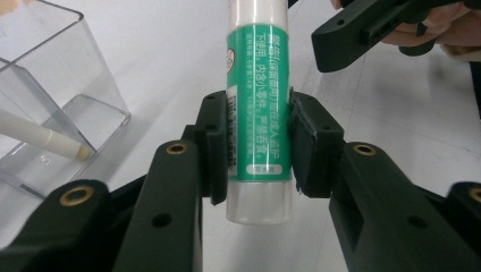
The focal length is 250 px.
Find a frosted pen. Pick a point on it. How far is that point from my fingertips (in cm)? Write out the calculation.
Where the fingertips would meet: at (251, 125), depth ≈ 10.8 cm
Frosted pen: at (18, 128), depth ≈ 12.3 cm
Ahead = object depth - fingertip depth = 12.3 - 10.8 = 1.5 cm
Right of the fingertips ≈ -11.6 cm
Down from the fingertips ≈ 0.1 cm
Straight-line distance = √(ahead² + right² + down²) = √(1.5² + (-11.6)² + 0.1²) = 11.7 cm
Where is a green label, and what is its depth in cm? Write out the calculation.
Location: (258, 53)
Opposite edges: (257, 25), (259, 180)
Apparent size = √((259 - 257)² + (180 - 25)²) = 155 px
True size ≈ 5.6 cm
Depth = focal length · true size / apparent size = 250 · 5.6 / 155 = 9.0 cm
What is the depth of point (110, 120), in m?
0.184
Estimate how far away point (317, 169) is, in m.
0.075
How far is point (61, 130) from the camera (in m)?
0.147
